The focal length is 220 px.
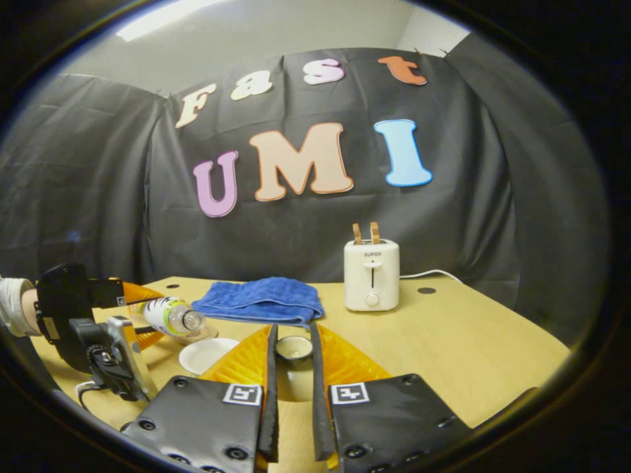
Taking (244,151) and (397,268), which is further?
(244,151)

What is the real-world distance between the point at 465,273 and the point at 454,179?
36.7 centimetres

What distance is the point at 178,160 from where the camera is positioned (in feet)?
2.929

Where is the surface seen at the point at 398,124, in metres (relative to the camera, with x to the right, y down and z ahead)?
(0.325, -0.480, 0.653)

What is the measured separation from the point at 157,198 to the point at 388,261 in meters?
1.151

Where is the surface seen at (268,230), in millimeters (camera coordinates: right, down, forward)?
(-183, -25, 803)

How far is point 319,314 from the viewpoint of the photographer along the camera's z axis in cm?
42.6

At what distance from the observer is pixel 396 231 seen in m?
0.678

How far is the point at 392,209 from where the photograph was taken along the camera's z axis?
688 millimetres

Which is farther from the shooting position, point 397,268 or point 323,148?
point 323,148

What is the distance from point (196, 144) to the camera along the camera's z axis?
0.885 m

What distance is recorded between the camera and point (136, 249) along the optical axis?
32.69 inches

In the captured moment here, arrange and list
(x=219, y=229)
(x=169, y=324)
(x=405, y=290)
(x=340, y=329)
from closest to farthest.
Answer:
(x=169, y=324), (x=340, y=329), (x=405, y=290), (x=219, y=229)

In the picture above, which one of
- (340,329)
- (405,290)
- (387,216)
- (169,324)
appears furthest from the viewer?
(387,216)

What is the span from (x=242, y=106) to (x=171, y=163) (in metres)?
0.514

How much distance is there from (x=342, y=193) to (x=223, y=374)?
722 millimetres

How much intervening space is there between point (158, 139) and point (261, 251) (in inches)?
41.59

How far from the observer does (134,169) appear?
0.831 metres

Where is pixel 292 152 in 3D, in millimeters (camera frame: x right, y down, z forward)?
(-83, -378, 765)

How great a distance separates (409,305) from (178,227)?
1024 mm

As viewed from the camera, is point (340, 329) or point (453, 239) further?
point (453, 239)

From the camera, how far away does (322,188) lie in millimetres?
749

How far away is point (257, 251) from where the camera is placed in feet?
2.676
